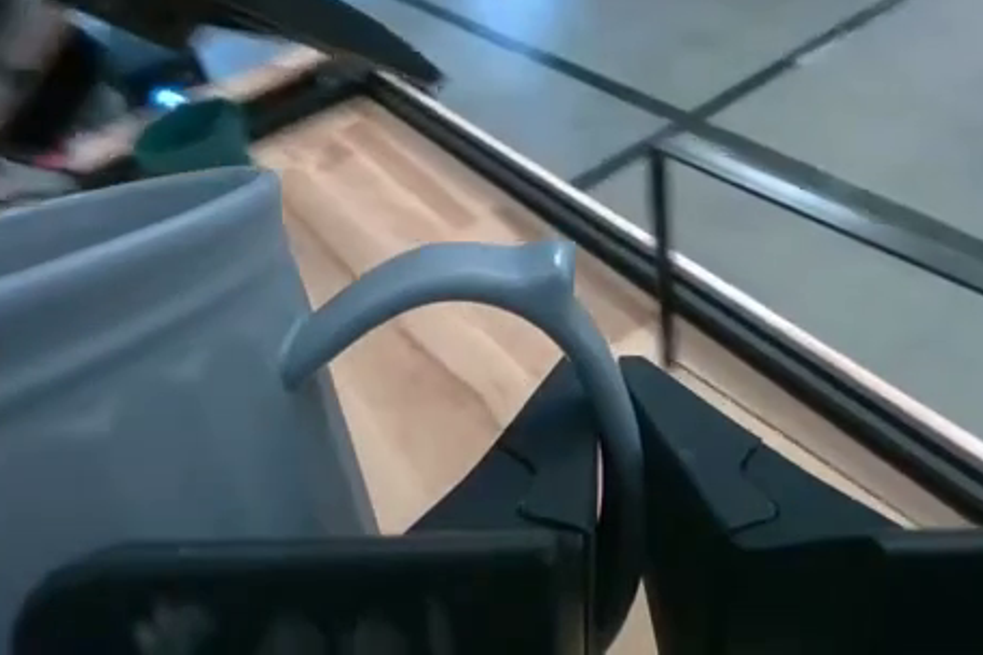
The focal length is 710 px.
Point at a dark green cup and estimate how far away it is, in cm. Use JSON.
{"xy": [192, 138], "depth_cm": 54.2}
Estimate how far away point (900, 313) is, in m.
1.502
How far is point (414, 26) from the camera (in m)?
3.088
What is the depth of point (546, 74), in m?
2.556
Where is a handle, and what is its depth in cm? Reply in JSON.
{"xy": [518, 279], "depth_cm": 7.6}
